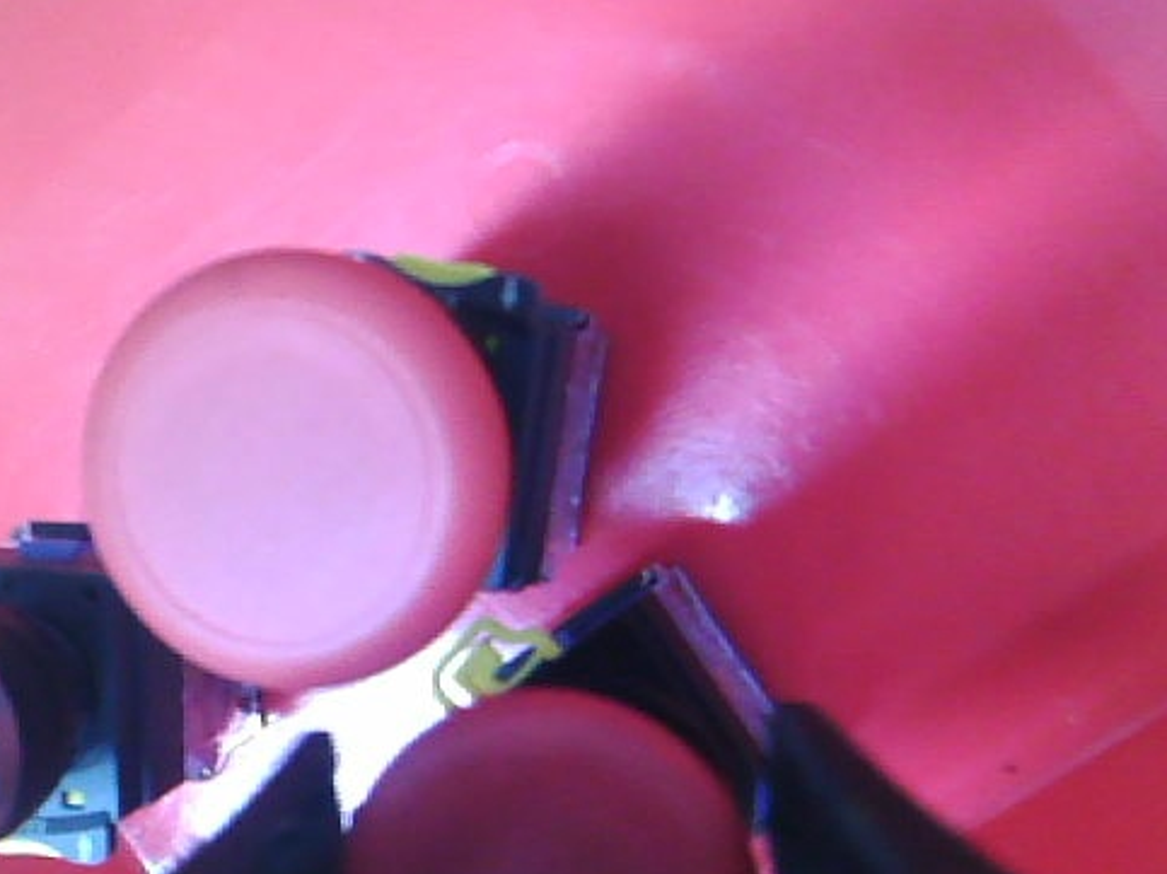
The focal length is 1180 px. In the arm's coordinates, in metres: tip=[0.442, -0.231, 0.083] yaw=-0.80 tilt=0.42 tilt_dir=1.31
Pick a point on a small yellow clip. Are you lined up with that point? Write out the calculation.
Small yellow clip: at (484, 653)
Spot straight below the gripper: (566, 809)
Gap right in the image ~ -0.024 m
Gap up in the image ~ 0.008 m
Image right, in the arm's axes = (cos(yaw), sin(yaw)) = (cos(-0.80), sin(-0.80)) = (0.697, -0.717)
Image up, in the arm's axes = (-sin(yaw), cos(yaw)) = (0.717, 0.697)
Move = gap right * image right + gap up * image up = -0.024 * (0.697, -0.717) + 0.008 * (0.717, 0.697) = (-0.011, 0.023) m
Target = tip + move = (0.442, -0.231) + (-0.011, 0.023) = (0.431, -0.208) m
Distance to move = sqrt((-0.011)**2 + 0.023**2) = 0.025 m
Lined up (within 0.02 m)? 0.025 >= 0.02, so no
